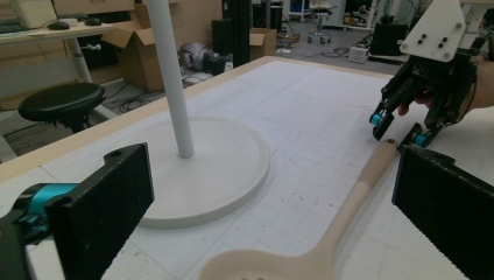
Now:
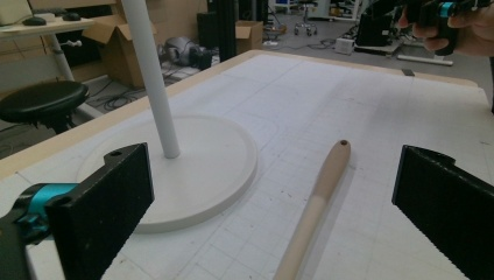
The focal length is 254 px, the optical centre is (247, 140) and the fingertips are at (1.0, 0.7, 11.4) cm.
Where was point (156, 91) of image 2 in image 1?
[174, 92]
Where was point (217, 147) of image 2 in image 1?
[230, 149]
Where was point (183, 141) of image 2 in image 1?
[197, 142]
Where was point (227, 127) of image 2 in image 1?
[240, 130]
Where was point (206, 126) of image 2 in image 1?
[220, 128]
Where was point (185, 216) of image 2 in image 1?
[198, 214]
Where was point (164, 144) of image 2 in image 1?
[180, 144]
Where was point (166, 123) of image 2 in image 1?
[182, 123]
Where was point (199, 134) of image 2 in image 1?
[213, 136]
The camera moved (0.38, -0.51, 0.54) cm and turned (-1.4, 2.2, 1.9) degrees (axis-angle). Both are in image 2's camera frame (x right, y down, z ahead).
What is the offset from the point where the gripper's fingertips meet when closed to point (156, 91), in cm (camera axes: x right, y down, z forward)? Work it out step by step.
Same point in image 1: (174, 92)
Lens distortion: small
Without the rotation = (174, 92) rotated by (1.4, -2.2, -1.9) degrees = (161, 88)
Parallax in x = 161 − 156 = 5 px, too small to triangulate
Depth ≈ 25.9 cm
Right of the camera = (x − centre x) × depth ÷ focal length = (156 − 247) × 25.9 ÷ 254 = -9.3 cm
Down from the camera = (y − centre y) × depth ÷ focal length = (91 − 140) × 25.9 ÷ 254 = -5.0 cm
From the fingertips = (right, down, depth) − fingertips = (-9.3, -5.0, 25.9) − (1.0, 0.7, 11.4) = (-10.3, -5.7, 14.5) cm
Between the fingers? no
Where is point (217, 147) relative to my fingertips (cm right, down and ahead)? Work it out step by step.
Same point in image 1: (230, 149)
Lens distortion: small
Without the rotation = (230, 149) rotated by (1.4, -2.2, -1.9) degrees = (220, 144)
Parallax in x = 220 − 217 = 3 px, too small to triangulate
Depth ≈ 32.2 cm
Right of the camera = (x − centre x) × depth ÷ focal length = (217 − 247) × 32.2 ÷ 254 = -3.8 cm
Down from the camera = (y − centre y) × depth ÷ focal length = (147 − 140) × 32.2 ÷ 254 = 0.9 cm
From the fingertips = (right, down, depth) − fingertips = (-3.8, 0.9, 32.2) − (1.0, 0.7, 11.4) = (-4.8, 0.2, 20.8) cm
Between the fingers? no
